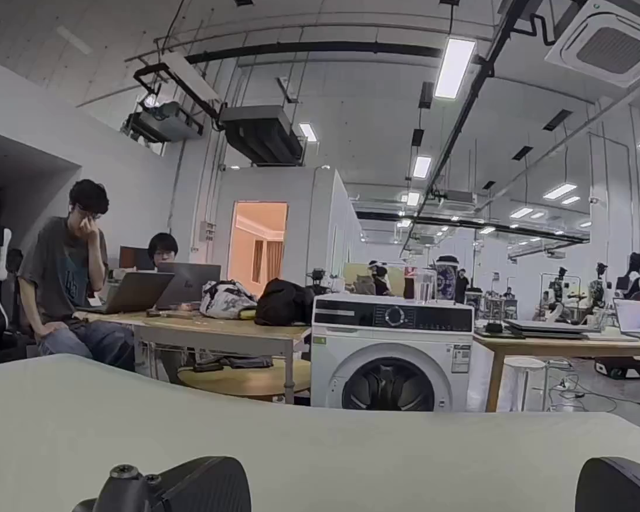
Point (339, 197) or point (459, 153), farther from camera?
point (459, 153)
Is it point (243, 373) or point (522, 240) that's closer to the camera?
point (243, 373)
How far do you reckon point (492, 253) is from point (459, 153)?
2.90 m
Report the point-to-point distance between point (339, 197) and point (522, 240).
4.49 m
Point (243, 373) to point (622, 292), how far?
4.06 m
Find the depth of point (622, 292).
2.74 m
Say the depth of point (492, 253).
7.31 m
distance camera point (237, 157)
6.86 m
